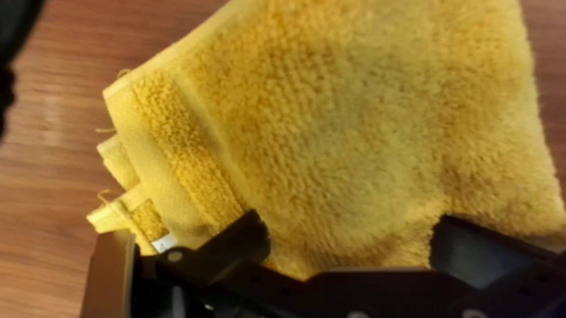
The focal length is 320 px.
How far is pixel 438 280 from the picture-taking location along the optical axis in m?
0.093

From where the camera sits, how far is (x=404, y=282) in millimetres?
92

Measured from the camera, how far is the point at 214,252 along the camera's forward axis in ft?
0.358

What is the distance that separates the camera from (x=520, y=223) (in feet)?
0.403

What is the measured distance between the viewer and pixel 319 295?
76mm

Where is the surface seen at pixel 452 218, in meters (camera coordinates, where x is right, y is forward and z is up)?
(0.068, 0.132, -0.024)

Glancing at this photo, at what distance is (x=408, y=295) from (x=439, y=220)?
5.7cm

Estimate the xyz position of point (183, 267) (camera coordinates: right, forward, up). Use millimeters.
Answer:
(-31, 99, -33)

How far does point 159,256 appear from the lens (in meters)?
0.101

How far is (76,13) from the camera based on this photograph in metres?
0.150

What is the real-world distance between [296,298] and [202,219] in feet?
0.249

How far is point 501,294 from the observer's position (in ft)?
0.254

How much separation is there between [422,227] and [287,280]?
0.075 meters

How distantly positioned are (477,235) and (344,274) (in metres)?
0.059

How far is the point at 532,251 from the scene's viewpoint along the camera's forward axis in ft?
0.348

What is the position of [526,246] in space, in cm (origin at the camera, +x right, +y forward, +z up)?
(8.1, 10.8, -2.9)
